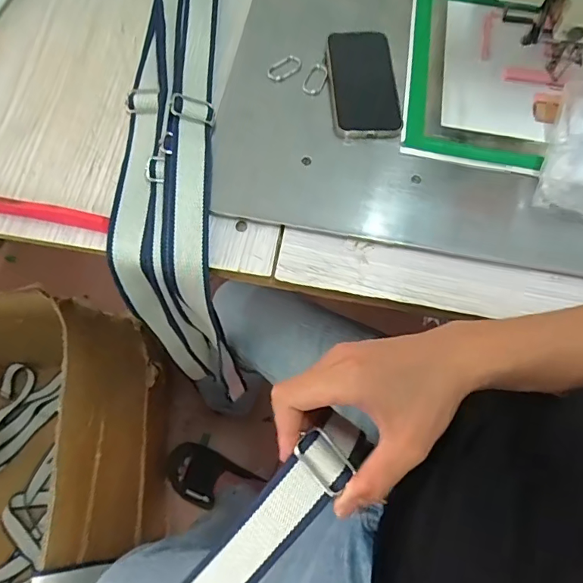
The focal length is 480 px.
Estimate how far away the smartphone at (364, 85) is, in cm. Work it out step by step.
Edge pixels: (356, 31), (369, 138)
Real size parallel to the image plane: about 11.6 cm
Size in pixels = sqrt((369 - 356)^2 + (138 - 31)^2) = 108 px
Depth = focal length * real size / size in pixels = 480 * 11.6 / 108 = 51.6 cm
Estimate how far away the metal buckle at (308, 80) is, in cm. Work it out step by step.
Edge pixels: (324, 64), (307, 95)
Real size parallel to the image plane: about 3.8 cm
Size in pixels = sqrt((324 - 307)^2 + (95 - 64)^2) = 35 px
Depth = focal length * real size / size in pixels = 480 * 3.8 / 35 = 52.1 cm
